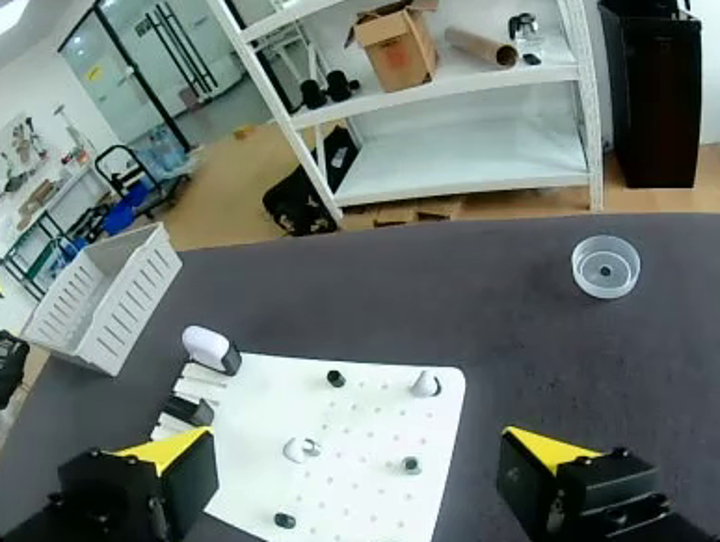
Q: Estimate the distance from the camera to pixel <75, 330>. Measure in centimetres.
A: About 64.9 cm.
Q: Estimate the distance from the camera to pixel <358, 308>. Measure in centimetres.
A: About 37.3 cm.
Q: Estimate the distance from the camera to pixel <693, 311>. Measure in centimetres.
A: About 22.9 cm.
Q: Estimate the distance from the camera to pixel <538, 112>. Measure in centimetres.
A: About 160.2 cm.
Q: Estimate the distance from the camera to pixel <633, 520>. Measure in centimetres.
A: About 5.3 cm.
Q: Estimate the distance from the camera to pixel <590, 133>. Measure in centimetres.
A: About 111.1 cm.
Q: please estimate depth for pixel <406, 79>
Measure in centimetres.
A: About 119.2 cm.
